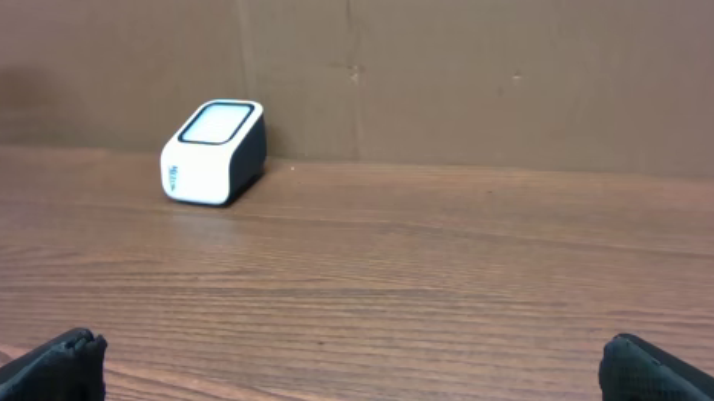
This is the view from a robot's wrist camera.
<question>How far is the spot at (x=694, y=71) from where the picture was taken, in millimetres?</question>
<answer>514 millimetres</answer>
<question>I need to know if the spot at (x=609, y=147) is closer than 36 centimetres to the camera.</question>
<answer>nope</answer>
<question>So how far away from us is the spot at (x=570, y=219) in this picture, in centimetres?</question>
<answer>49.7 centimetres</answer>
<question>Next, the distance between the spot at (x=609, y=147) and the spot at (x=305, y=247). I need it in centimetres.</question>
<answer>37.3 centimetres</answer>
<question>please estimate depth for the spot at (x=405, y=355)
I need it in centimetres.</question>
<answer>35.0 centimetres</answer>
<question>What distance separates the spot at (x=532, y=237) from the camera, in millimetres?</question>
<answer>470 millimetres</answer>
